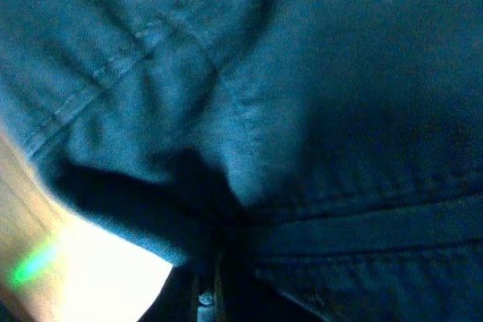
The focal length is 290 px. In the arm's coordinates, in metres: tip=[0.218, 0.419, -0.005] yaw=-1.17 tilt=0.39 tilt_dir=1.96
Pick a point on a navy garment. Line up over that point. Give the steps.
Navy garment: at (264, 130)
Going straight down, the gripper lands at: (205, 266)
Offset right in the image ≈ 0.010 m
Offset up in the image ≈ 0.039 m
Image right, in the arm's axes = (cos(yaw), sin(yaw)) = (cos(-1.17), sin(-1.17)) = (0.390, -0.921)
Image up, in the arm's axes = (-sin(yaw), cos(yaw)) = (0.921, 0.390)
Move = offset right × image right + offset up × image up = 0.010 × (0.390, -0.921) + 0.039 × (0.921, 0.390) = (0.040, 0.006) m
New position = tip + move = (0.218, 0.419) + (0.040, 0.006) = (0.258, 0.425) m
Distance to move = √(0.040² + 0.006²) = 0.040 m
Lined up to begin with (within 0.02 m)? 0.040 ≥ 0.02, so no
